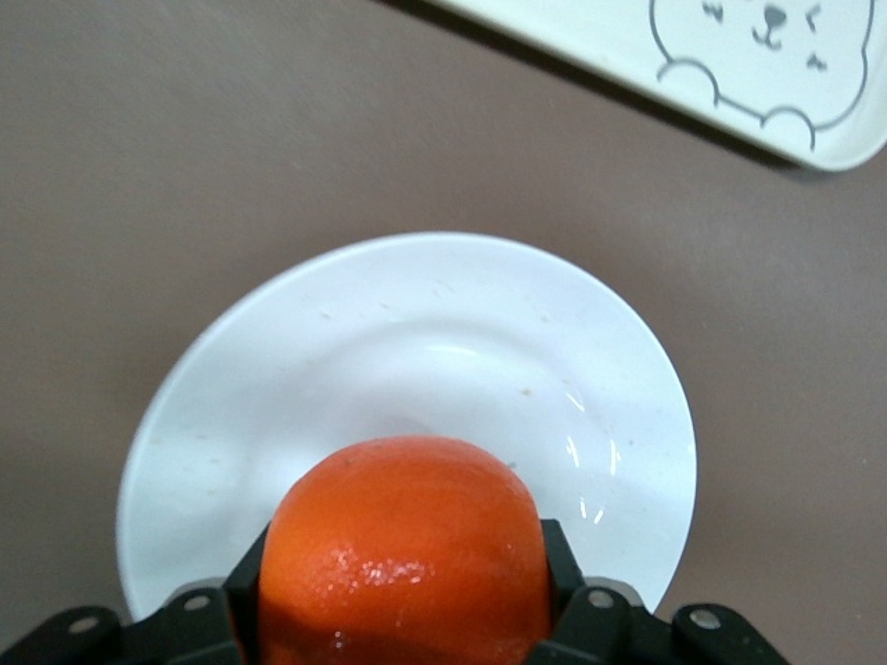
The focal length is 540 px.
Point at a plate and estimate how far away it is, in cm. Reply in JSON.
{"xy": [481, 340], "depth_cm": 21.0}
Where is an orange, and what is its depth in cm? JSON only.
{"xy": [405, 554], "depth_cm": 11.5}
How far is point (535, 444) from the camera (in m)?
0.228
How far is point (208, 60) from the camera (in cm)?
18.5
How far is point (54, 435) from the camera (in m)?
0.199
